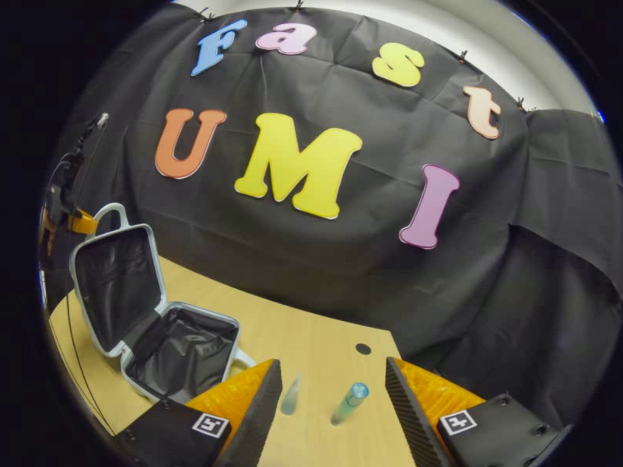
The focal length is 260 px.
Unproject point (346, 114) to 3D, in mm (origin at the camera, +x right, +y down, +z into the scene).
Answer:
(112, -481, 759)

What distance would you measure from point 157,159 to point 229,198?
40.1 centimetres

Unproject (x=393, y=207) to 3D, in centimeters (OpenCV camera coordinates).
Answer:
(27.1, -10.1, 77.8)

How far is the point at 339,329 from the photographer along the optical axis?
0.790 m

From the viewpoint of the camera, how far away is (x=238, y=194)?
32.33 inches

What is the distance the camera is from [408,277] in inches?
33.04

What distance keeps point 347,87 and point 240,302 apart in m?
0.962

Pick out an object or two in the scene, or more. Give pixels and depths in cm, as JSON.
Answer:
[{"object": "open suitcase", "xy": [145, 312], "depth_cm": 46.7}]

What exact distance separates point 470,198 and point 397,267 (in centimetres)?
42.9

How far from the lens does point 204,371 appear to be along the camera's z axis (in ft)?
1.348

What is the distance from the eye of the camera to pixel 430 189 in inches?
30.13

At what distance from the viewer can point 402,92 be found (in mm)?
731

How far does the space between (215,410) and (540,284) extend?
3.582 ft

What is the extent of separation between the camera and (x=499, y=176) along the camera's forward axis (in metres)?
0.774

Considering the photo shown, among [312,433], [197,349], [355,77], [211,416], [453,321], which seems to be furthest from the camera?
[453,321]

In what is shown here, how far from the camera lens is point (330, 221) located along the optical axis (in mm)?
814

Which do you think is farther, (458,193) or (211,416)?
(458,193)

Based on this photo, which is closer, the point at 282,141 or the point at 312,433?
the point at 312,433
